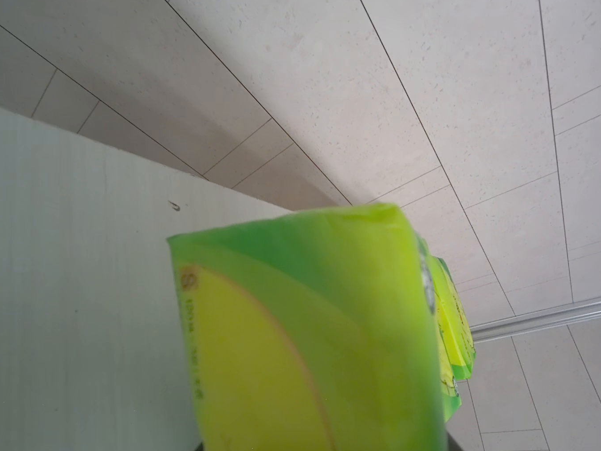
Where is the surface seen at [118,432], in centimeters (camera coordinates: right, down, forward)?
(-6.6, 7.1, 11.1)

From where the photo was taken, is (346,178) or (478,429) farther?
(478,429)

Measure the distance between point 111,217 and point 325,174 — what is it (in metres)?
0.31

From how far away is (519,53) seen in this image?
0.28 m

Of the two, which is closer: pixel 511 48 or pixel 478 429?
pixel 511 48

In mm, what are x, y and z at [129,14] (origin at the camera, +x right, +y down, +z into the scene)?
(-144, -169, 290)

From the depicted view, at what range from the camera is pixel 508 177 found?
37.9 centimetres

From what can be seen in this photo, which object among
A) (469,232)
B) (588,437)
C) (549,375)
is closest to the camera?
(469,232)

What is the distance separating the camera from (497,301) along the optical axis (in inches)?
23.59

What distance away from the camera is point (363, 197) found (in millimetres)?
440

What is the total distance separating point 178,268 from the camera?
6.6 centimetres

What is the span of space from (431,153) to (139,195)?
335 mm

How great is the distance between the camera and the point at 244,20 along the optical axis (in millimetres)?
296

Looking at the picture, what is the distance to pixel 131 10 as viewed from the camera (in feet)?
0.95

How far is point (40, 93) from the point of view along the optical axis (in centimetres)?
35.0

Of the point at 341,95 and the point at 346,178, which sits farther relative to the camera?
the point at 346,178

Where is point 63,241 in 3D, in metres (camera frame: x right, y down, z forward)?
(-0.089, 0.006, 0.124)

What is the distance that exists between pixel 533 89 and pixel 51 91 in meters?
0.50

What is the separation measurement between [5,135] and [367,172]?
0.35 meters

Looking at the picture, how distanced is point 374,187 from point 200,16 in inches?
10.45

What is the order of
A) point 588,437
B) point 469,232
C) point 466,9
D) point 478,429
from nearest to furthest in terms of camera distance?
point 466,9 < point 469,232 < point 588,437 < point 478,429

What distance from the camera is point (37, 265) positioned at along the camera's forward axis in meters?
0.12

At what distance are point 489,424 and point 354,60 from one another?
0.79m
